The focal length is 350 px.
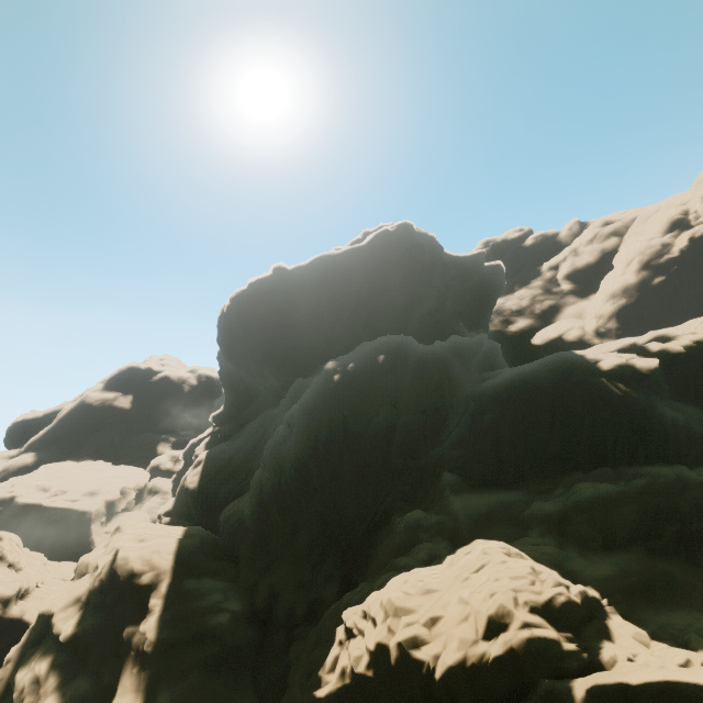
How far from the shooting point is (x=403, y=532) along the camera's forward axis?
22.8 metres

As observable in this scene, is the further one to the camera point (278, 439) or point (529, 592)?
point (278, 439)

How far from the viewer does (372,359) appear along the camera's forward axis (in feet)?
100

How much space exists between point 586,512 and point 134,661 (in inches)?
1259

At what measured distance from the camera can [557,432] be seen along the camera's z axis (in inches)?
1109

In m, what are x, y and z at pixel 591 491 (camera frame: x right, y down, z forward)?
(15.04, 8.78, 22.03)

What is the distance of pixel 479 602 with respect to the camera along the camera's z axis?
1354cm

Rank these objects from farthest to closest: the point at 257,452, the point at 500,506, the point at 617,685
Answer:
the point at 257,452 > the point at 500,506 > the point at 617,685

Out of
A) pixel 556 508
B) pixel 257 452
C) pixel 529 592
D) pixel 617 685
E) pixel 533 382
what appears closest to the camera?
pixel 617 685

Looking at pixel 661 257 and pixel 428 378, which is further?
pixel 661 257

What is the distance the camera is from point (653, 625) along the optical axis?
1425cm

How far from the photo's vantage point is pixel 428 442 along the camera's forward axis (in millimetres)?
28828

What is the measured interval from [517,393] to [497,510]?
10867 mm

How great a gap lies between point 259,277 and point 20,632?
46.9 m

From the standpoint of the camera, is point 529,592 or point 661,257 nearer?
point 529,592

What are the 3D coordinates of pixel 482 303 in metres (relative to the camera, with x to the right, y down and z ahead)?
(22.93, -8.35, 61.41)

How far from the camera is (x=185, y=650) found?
24750mm

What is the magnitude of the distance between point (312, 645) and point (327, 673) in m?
4.92

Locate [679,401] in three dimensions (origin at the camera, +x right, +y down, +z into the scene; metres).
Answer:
(26.98, 4.11, 28.92)

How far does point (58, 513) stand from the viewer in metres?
63.4

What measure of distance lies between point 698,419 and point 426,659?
91.5 ft

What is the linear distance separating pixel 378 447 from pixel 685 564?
63.5ft

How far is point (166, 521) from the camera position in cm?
4675
